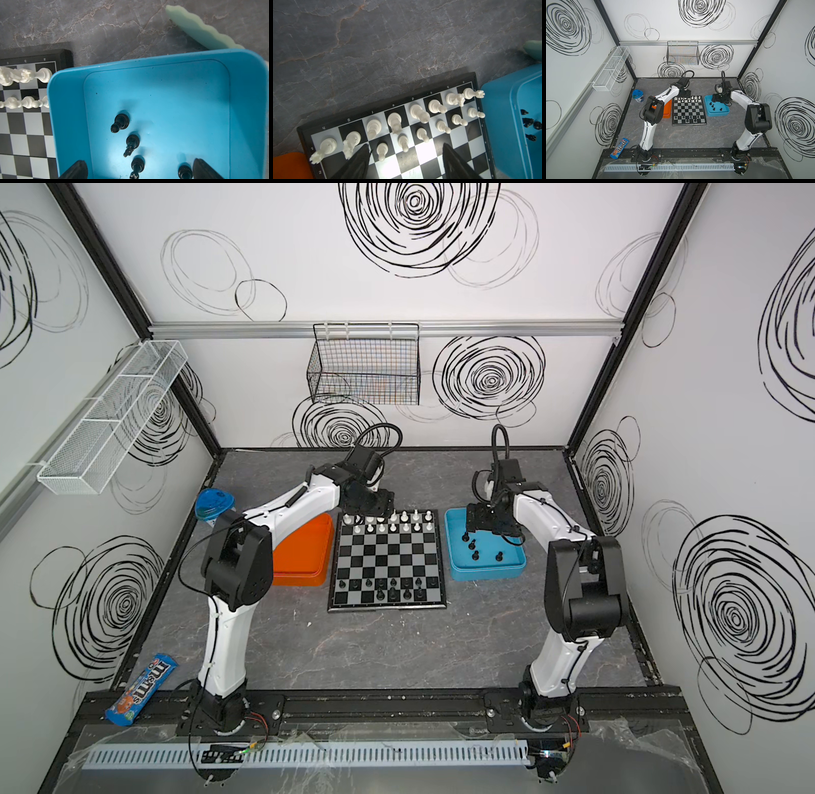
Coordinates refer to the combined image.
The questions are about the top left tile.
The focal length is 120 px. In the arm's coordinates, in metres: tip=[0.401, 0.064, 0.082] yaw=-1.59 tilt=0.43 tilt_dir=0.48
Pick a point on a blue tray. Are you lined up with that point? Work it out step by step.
Blue tray: at (246, 108)
Spot straight below the gripper: (149, 131)
Gap right in the picture ≈ 0.088 m
Gap up in the picture ≈ 0.038 m
Picture right, in the arm's axes = (cos(yaw), sin(yaw)) = (cos(-1.59), sin(-1.59)) = (-0.019, -1.000)
Picture up, in the arm's axes = (-sin(yaw), cos(yaw)) = (1.000, -0.019)
Move = gap right * picture right + gap up * picture up = 0.088 * (-0.019, -1.000) + 0.038 * (1.000, -0.019) = (0.036, -0.089) m
Goal = tip + move = (0.401, 0.064) + (0.036, -0.089) = (0.437, -0.025) m
Length of the move = sqrt(0.036^2 + (-0.089)^2) = 0.096 m
Lined up (within 0.02 m)? 0.096 >= 0.02, so no
